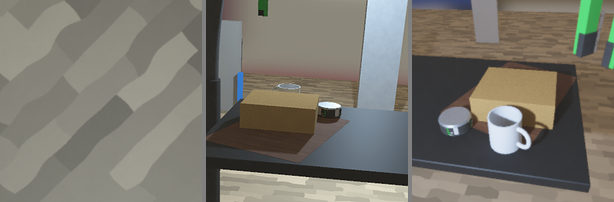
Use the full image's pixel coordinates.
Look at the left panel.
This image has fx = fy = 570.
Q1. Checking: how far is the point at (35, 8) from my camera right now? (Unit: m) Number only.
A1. 1.16

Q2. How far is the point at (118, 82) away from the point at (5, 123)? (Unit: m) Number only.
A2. 0.26

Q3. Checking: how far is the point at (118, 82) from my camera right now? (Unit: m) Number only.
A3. 1.22

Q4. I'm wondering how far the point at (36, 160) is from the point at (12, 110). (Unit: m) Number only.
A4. 0.12

